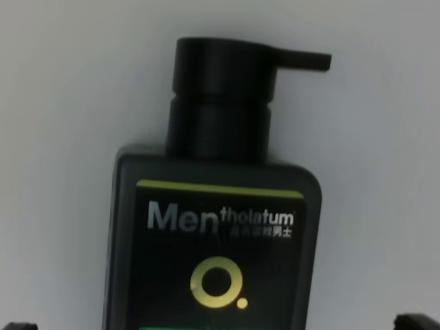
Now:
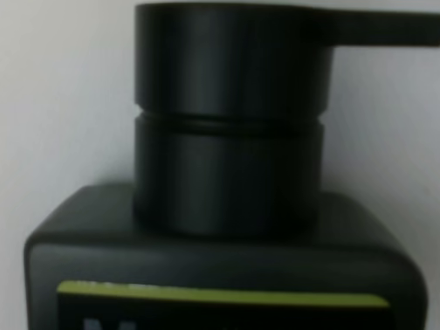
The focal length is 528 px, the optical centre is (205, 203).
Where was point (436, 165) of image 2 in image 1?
[331, 159]
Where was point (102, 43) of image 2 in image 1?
[161, 87]
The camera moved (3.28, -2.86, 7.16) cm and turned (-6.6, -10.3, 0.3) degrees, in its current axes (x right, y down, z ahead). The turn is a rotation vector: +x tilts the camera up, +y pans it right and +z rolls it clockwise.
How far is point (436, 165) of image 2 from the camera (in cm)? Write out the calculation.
Same point in image 1: (331, 159)
Lens distortion: small
Without the rotation = (331, 159) rotated by (6.6, 10.3, -0.3) degrees = (440, 91)
Shift in y = 91 - 165 = -74 px
Pixels from centre = 91 - 203 = -112 px
Depth = (focal length · move down - pixels from centre · move ahead) / shift = (528 · (-2.86) - (-112) · 7.16) / (-74) = (-1510.08 - (-801.92)) / (-74) = -708.16 / (-74) = 9.6 cm
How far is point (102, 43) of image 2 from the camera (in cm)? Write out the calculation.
Same point in image 1: (161, 87)
Lens distortion: small
Without the rotation = (161, 87) rotated by (6.6, 10.3, -0.3) degrees = (256, 21)
Shift in x = 256 - 102 = 154 px
Pixels from centre = 256 - 205 = 51 px
Depth = (focal length · move right - pixels from centre · move ahead) / shift = (528 · 3.28 - 51 · 7.16) / 154 = (1731.84 - 365.16) / 154 = 1366.68 / 154 = 8.9 cm
